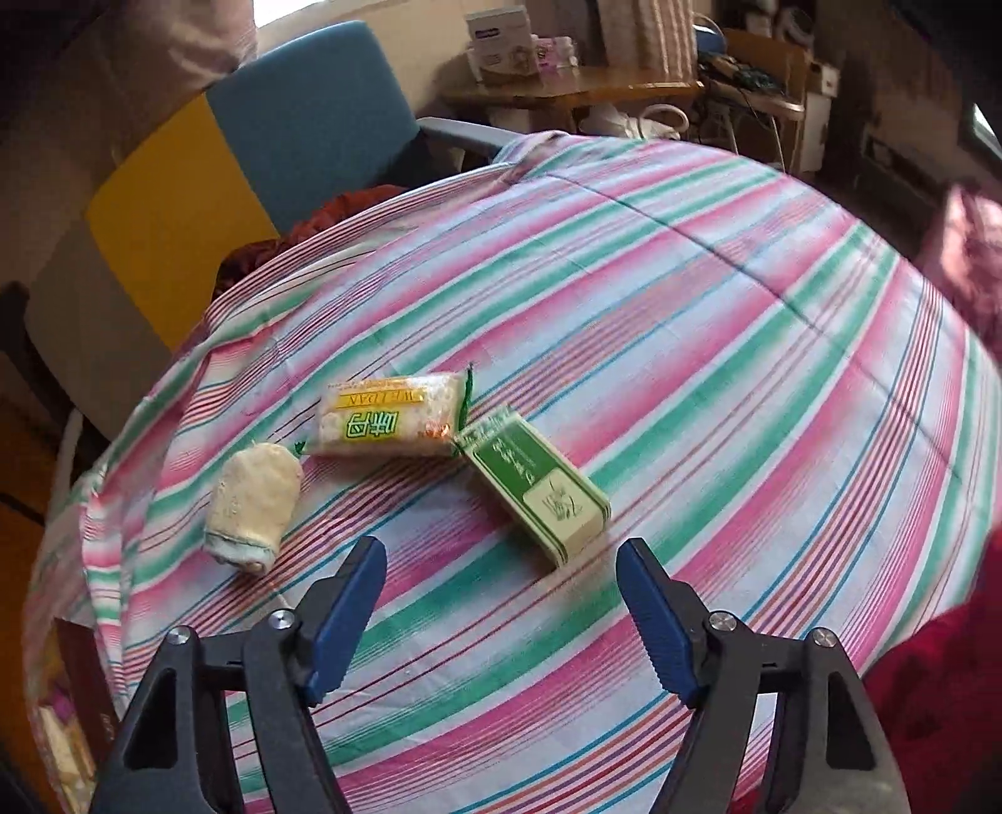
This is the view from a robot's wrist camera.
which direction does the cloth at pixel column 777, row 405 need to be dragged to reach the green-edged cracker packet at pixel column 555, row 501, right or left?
Left.
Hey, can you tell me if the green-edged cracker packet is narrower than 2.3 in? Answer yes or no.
Yes.
